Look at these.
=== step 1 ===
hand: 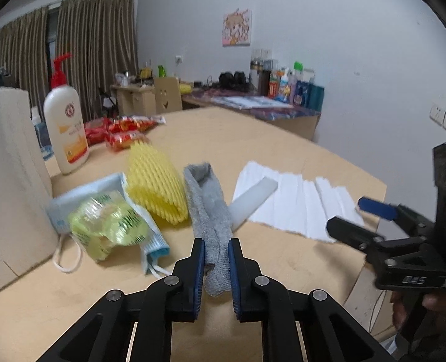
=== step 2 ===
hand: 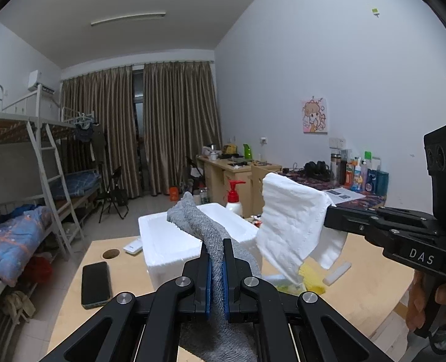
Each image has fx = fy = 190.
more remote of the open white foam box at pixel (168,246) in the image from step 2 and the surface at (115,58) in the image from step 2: the surface at (115,58) in the image from step 2
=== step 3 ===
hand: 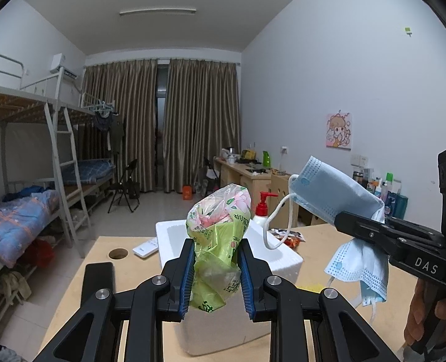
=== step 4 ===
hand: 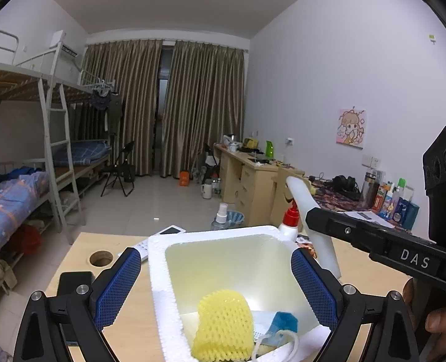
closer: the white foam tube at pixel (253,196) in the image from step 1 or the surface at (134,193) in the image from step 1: the surface at (134,193) in the image from step 1
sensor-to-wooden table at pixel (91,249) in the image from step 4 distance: 35.2 cm
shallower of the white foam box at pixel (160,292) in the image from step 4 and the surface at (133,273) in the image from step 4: the surface at (133,273) in the image from step 4
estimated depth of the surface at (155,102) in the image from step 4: 317.4 cm
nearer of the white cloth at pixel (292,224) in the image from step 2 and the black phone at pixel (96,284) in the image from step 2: the white cloth
